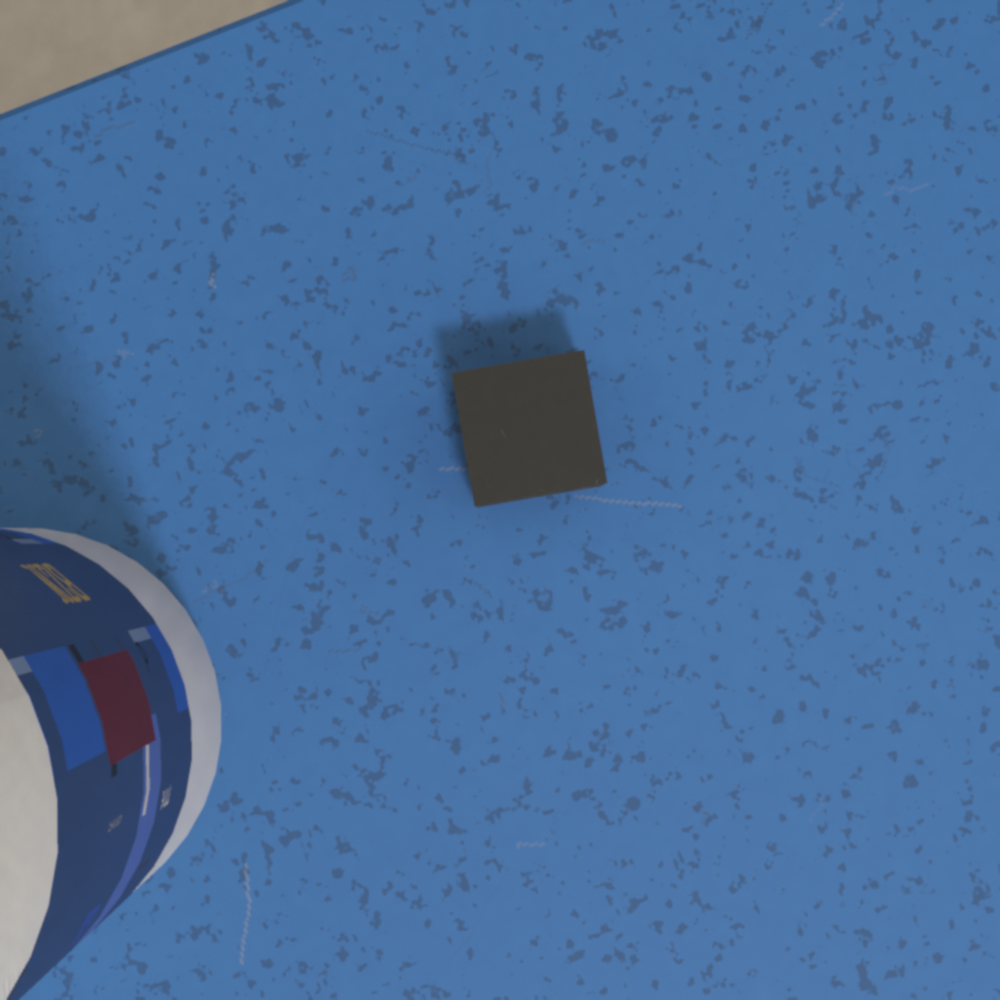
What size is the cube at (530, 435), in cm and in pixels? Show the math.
Actual size ≈ 2.9 cm
Endpoints: (517, 361), (541, 496)
Size in pixels = √((541 − 517)² + (496 − 361)²) = 137 px
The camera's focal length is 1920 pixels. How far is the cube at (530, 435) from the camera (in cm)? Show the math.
Distance = focal length × actual size ÷ size in pixels = 1920 × 2.9 ÷ 137 = 40.6 cm
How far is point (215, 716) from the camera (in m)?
0.422
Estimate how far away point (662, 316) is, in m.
0.431
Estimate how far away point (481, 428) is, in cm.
40.3
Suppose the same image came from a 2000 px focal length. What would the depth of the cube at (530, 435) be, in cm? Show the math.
Distance = focal length × actual size ÷ size in pixels = 2000 × 2.9 ÷ 137 = 42.3 cm
